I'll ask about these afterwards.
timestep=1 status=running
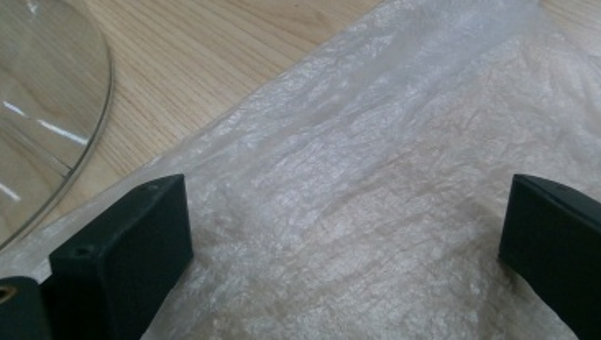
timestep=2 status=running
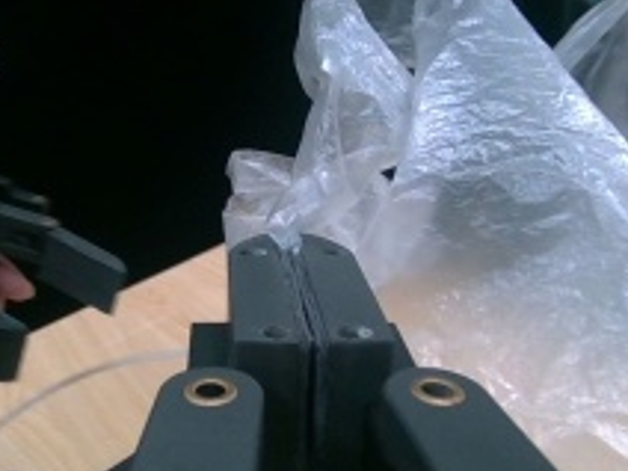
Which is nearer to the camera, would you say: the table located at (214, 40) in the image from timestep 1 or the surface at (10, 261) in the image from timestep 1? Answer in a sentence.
The surface at (10, 261) in the image from timestep 1 sits closer.
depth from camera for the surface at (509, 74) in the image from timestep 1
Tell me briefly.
Estimated at 4.9 in.
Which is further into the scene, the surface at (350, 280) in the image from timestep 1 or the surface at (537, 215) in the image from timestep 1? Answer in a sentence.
It would be the surface at (350, 280) in the image from timestep 1.
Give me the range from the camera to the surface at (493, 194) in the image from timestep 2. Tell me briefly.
About 7.1 in.
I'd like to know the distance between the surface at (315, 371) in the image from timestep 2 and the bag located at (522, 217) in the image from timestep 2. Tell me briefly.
approx 4.5 in
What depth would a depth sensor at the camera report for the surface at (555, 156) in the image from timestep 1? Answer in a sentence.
I'd estimate 4.2 in.
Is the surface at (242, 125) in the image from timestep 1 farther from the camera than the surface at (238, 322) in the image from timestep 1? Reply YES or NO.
YES
